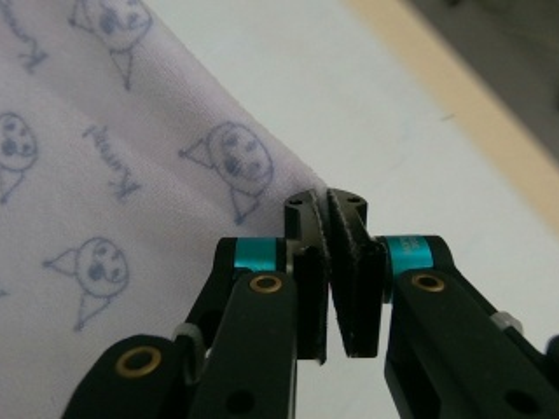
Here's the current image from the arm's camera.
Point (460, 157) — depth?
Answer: 26.3 cm
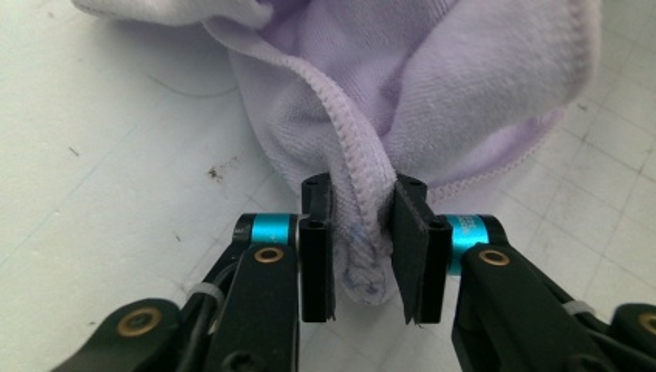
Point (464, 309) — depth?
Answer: 7.2 cm
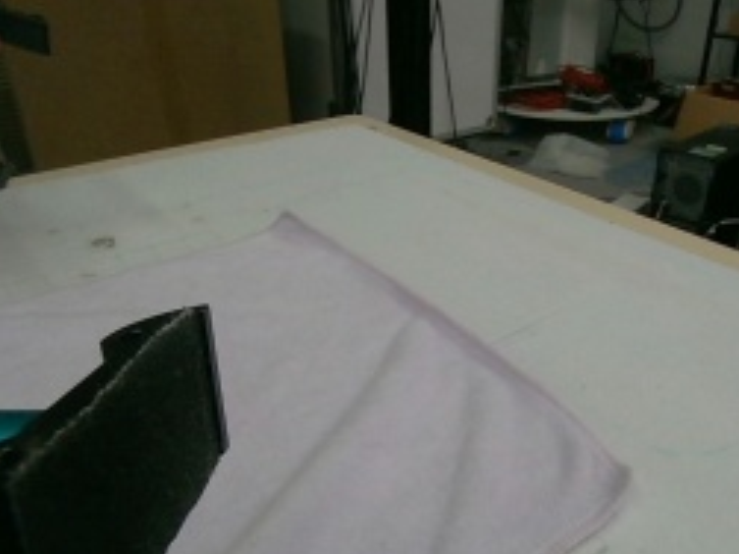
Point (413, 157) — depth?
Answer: 68.5 cm
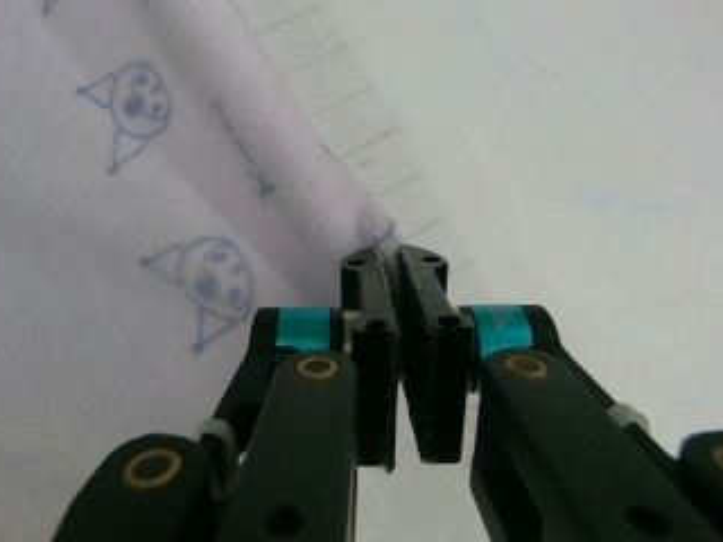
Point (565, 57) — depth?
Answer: 20.5 cm
